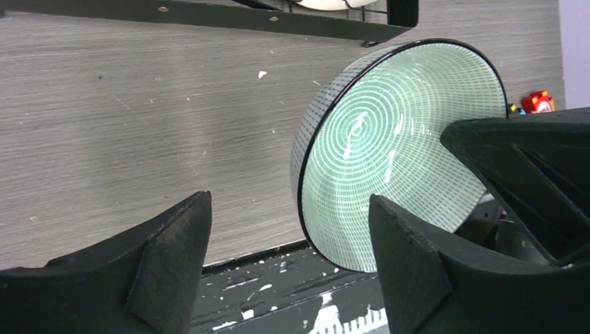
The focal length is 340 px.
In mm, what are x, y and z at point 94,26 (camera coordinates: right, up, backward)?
(-184, 129, -306)

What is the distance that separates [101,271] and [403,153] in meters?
0.159

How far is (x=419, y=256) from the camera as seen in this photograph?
0.091 meters

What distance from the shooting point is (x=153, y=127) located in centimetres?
32.8

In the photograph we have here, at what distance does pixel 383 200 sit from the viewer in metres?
0.135

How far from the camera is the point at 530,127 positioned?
14.4cm

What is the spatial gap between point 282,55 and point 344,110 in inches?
9.09

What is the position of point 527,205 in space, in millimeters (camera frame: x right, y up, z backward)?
(108, -18, -157)

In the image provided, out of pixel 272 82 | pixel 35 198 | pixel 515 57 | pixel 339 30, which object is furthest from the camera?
pixel 515 57

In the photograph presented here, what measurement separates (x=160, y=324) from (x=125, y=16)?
0.282 meters

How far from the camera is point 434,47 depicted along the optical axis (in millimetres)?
132

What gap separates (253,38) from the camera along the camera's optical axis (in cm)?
36.0

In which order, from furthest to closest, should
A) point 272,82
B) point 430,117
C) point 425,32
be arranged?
1. point 425,32
2. point 272,82
3. point 430,117

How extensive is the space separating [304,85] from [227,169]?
129mm

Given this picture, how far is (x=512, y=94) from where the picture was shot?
509 mm

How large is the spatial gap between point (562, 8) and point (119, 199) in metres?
0.704

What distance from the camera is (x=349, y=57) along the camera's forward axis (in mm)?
404

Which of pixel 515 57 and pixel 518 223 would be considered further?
pixel 515 57

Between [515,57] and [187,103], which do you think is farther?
[515,57]

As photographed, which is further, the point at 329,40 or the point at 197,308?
the point at 329,40

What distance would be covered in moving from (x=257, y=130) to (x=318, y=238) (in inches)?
9.09

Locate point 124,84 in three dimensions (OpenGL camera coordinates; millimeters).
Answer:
(-161, 78, -317)

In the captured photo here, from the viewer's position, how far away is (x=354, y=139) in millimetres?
180
